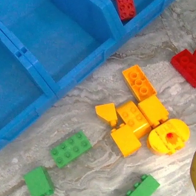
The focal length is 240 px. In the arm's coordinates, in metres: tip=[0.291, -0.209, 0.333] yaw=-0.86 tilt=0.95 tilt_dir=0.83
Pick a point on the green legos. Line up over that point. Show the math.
Green legos: at (71, 148)
Spot straight below the gripper: (106, 192)
Offset right in the image ≈ -0.050 m
Offset up in the image ≈ 0.064 m
Image right, in the arm's axes = (cos(yaw), sin(yaw)) = (cos(-0.86), sin(-0.86)) = (0.652, -0.758)
Image up, in the arm's axes = (-sin(yaw), cos(yaw)) = (0.758, 0.652)
Move = offset right * image right + offset up * image up = -0.050 * (0.652, -0.758) + 0.064 * (0.758, 0.652) = (0.016, 0.080) m
Goal = tip + move = (0.291, -0.209) + (0.016, 0.080) = (0.307, -0.129) m
Length of the move = sqrt(0.016^2 + 0.080^2) = 0.082 m
Lined up before the move (within 0.02 m)? 0.082 >= 0.02, so no
